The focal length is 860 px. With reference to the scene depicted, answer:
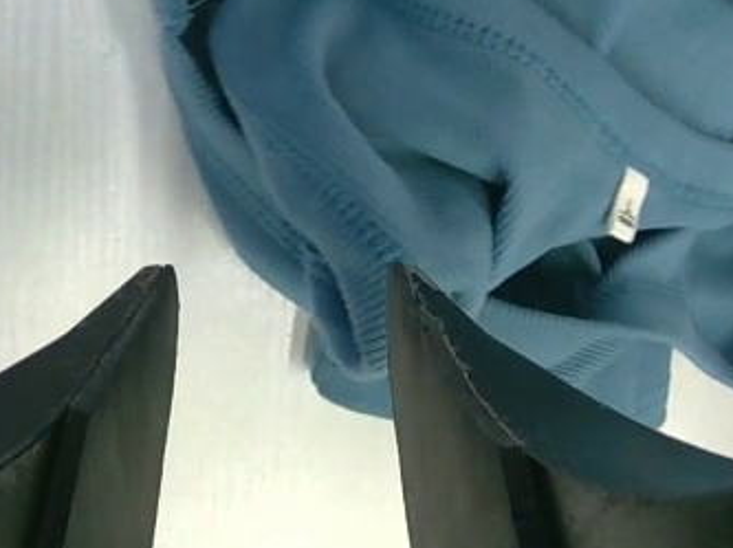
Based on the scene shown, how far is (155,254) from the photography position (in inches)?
8.72

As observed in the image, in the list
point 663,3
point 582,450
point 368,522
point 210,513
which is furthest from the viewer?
point 368,522

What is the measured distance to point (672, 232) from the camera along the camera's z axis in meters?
0.256

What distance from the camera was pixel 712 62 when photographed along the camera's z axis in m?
0.243

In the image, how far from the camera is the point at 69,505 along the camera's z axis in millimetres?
78

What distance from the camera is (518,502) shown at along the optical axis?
6.9 cm

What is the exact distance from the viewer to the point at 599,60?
19.5 cm

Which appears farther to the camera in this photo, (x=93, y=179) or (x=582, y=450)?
(x=93, y=179)

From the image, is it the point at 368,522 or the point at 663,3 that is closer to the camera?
the point at 663,3

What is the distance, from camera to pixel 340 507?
27.8 cm

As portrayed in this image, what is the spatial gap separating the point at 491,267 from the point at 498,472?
12.4 cm

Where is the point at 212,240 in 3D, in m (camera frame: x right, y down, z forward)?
(-0.041, -0.009, 0.227)

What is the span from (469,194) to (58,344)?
0.110m

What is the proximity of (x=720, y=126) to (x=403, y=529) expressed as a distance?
0.159m

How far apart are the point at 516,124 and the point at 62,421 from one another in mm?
134

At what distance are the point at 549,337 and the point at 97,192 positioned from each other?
119 mm

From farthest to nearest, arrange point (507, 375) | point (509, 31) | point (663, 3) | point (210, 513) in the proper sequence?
point (210, 513), point (663, 3), point (509, 31), point (507, 375)

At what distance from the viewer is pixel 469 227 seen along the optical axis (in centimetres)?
18.9

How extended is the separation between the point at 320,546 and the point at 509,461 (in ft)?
0.726

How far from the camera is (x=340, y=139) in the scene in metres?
0.178

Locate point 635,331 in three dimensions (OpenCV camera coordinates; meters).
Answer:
(0.071, 0.014, 0.240)

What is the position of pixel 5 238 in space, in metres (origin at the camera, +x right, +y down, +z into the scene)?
(-0.088, -0.008, 0.203)

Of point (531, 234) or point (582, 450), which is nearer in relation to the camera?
point (582, 450)
